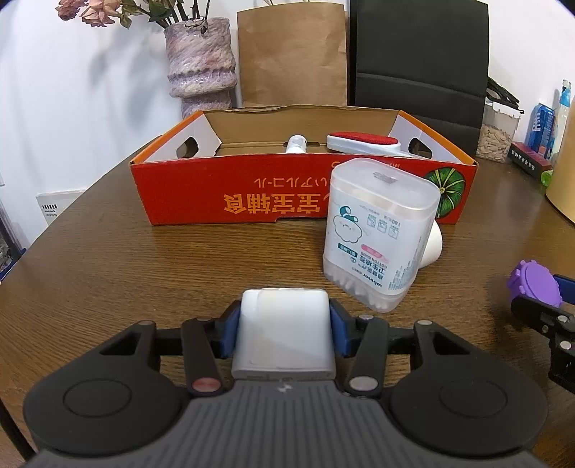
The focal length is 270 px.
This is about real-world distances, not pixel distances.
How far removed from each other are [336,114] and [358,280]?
316 mm

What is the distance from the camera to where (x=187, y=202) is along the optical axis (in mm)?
234

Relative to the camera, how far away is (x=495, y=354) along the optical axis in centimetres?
13.1

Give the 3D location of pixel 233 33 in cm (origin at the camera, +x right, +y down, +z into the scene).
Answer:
(-10.7, -42.2, 42.2)

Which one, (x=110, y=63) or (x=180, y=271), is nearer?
(x=180, y=271)

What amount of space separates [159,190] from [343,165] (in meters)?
0.17

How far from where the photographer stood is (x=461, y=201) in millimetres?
226

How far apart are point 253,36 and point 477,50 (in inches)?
16.39

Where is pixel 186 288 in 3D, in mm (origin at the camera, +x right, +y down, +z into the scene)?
(-75, 37, 191)

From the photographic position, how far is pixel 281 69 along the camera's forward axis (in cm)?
41.8

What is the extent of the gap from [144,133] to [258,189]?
551 mm

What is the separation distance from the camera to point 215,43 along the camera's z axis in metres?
0.36

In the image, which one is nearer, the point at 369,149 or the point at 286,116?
the point at 369,149

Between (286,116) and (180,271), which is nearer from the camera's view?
(180,271)

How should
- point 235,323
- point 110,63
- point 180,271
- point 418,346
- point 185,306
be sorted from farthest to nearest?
point 110,63 → point 180,271 → point 185,306 → point 235,323 → point 418,346

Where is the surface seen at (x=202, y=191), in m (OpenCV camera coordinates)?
(-0.074, -0.043, 0.227)

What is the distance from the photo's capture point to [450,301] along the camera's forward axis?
0.559ft

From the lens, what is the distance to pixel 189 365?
6.7 centimetres

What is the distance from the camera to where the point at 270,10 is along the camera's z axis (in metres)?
0.36

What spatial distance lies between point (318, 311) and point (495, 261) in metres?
0.20

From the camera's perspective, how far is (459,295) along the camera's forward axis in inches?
6.87

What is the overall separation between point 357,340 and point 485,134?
0.53m

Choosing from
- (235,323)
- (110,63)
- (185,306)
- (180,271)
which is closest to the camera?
(235,323)
